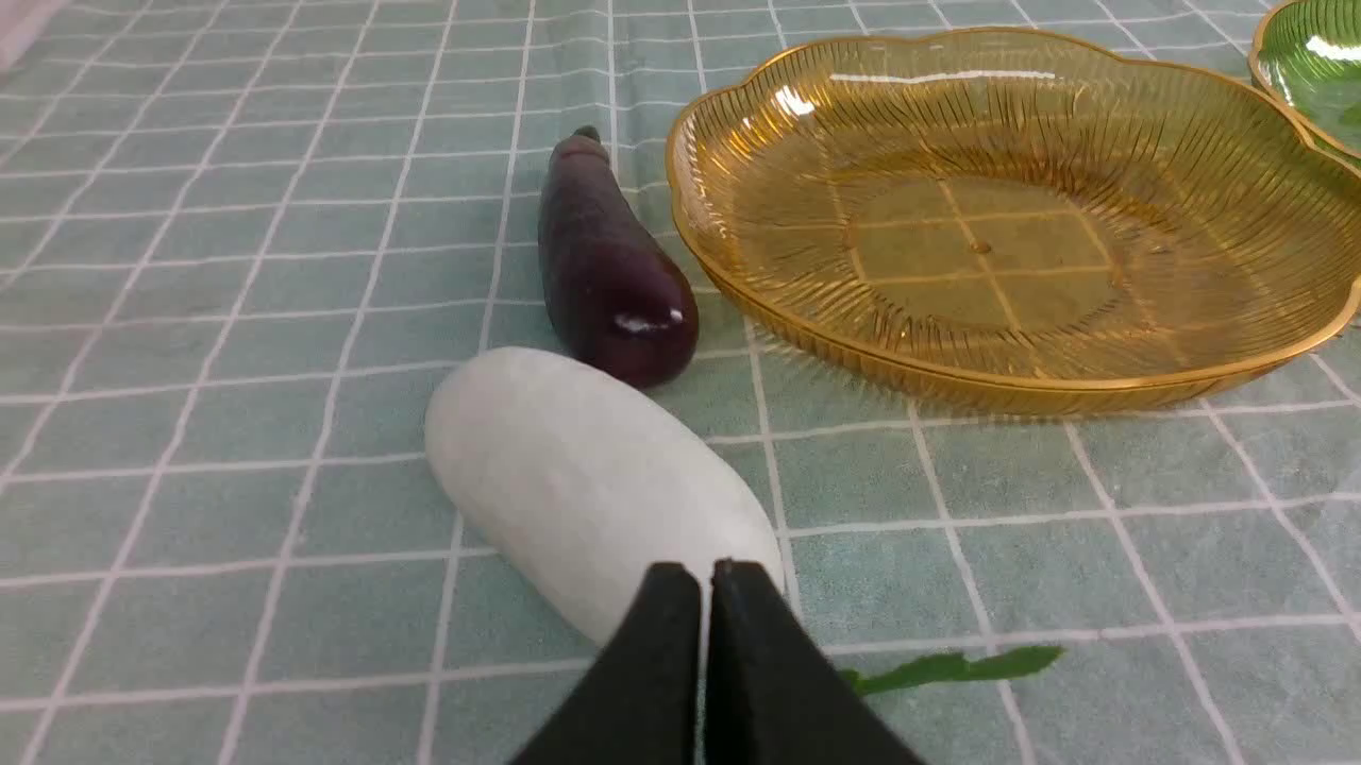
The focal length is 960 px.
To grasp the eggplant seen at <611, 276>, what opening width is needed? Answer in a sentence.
The real-world width of the eggplant seen at <611, 276> is close to 0.043 meters.
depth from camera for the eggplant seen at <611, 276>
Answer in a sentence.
In this image, the depth of the eggplant seen at <611, 276> is roughly 0.304 meters.
